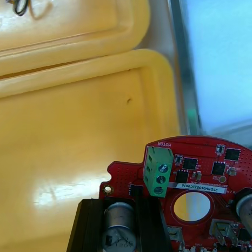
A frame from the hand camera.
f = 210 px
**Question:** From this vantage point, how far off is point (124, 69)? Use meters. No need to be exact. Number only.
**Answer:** 0.22

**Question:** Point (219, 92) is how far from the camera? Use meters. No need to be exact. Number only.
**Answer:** 0.25

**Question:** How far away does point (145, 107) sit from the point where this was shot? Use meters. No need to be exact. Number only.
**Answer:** 0.25

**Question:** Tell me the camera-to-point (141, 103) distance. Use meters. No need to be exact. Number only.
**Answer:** 0.25

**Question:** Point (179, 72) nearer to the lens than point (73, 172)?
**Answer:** yes

